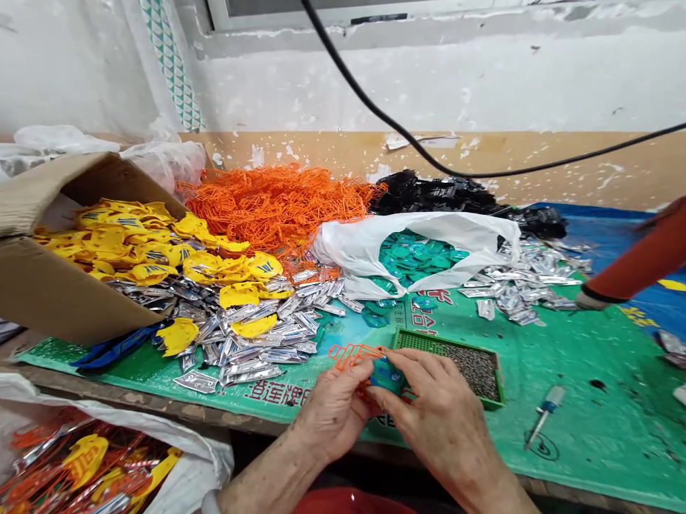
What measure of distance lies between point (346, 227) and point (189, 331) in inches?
15.91

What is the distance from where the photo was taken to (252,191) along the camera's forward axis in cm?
66.9

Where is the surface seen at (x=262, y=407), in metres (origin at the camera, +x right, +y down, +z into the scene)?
(-0.104, 0.256, 0.278)

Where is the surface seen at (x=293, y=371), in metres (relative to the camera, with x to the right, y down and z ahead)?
(-0.072, 0.222, 0.321)

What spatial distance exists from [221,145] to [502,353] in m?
1.105

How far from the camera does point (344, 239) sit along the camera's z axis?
50.8 centimetres

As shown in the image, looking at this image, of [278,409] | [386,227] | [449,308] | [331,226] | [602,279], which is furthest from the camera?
[331,226]

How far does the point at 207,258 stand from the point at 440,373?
471 mm

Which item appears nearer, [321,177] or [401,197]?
[321,177]

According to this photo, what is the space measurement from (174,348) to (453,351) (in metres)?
0.424

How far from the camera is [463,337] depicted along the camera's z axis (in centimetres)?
39.7

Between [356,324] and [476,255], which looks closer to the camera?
[356,324]

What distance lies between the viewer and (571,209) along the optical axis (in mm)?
865

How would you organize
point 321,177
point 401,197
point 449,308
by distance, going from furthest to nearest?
point 401,197
point 321,177
point 449,308

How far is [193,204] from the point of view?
23.47 inches

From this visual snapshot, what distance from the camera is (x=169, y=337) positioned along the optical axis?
0.336 meters

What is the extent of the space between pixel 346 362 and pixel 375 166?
0.821 m

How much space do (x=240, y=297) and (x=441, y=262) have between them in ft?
1.469

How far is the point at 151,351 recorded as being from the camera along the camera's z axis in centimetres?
33.6

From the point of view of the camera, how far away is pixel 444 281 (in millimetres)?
501

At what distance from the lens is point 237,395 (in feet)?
0.946

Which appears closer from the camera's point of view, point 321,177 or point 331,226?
point 331,226

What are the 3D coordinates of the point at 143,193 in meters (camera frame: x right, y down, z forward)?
(-0.434, -0.185, 0.462)
